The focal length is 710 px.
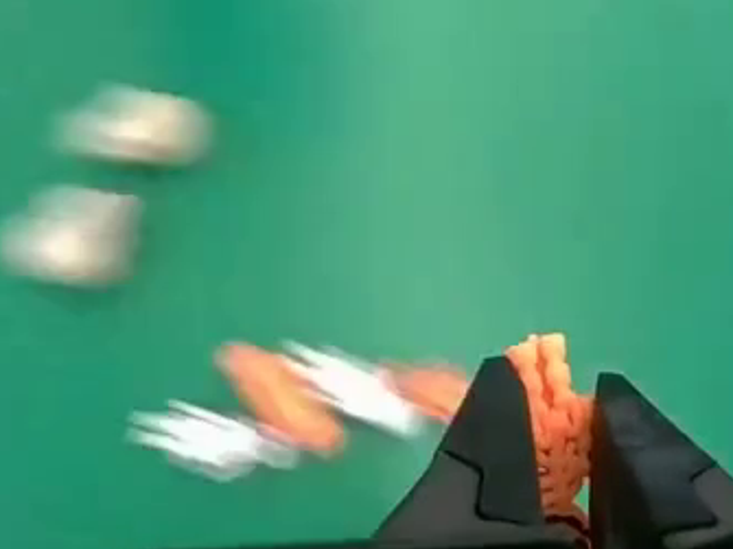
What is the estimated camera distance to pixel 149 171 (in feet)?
0.907

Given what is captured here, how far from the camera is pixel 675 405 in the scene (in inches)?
10.70

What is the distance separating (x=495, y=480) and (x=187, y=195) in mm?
228

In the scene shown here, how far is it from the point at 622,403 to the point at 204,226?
0.212 meters

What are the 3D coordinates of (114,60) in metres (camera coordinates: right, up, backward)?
(-0.091, 0.079, -0.280)

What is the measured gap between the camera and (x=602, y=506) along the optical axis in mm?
76

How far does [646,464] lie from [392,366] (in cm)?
20.1

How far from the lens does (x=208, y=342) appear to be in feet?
0.859

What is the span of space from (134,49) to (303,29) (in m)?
0.066

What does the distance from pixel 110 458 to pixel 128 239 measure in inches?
2.97

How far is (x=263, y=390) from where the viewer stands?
258mm

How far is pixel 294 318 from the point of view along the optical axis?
10.66 inches

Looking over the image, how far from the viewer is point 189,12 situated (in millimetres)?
294

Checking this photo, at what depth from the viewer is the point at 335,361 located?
0.267m

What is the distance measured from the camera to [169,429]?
250mm

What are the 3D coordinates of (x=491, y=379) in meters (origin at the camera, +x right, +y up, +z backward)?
(0.017, -0.014, -0.096)

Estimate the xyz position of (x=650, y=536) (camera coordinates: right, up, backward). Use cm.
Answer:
(2.5, -2.4, -5.9)

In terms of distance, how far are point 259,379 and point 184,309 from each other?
3.6 cm
